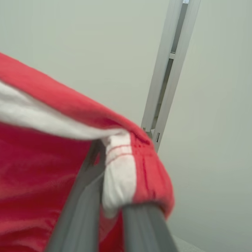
(1) What's the depth of the surface at (244,182) in this frame (cm)? Answer in JSON.
Solution: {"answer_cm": 68.3}
(2) How far into the scene is the surface at (118,11), counting from the camera (cm)? Answer in JSON.
Solution: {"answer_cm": 71.5}
(3) The surface at (46,48): less than 53 cm from camera? Answer in JSON.
Solution: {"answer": false}
(4) Estimate the distance from the camera to the surface at (203,82). Measure in cm. Answer in JSON.
Solution: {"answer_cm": 66.6}
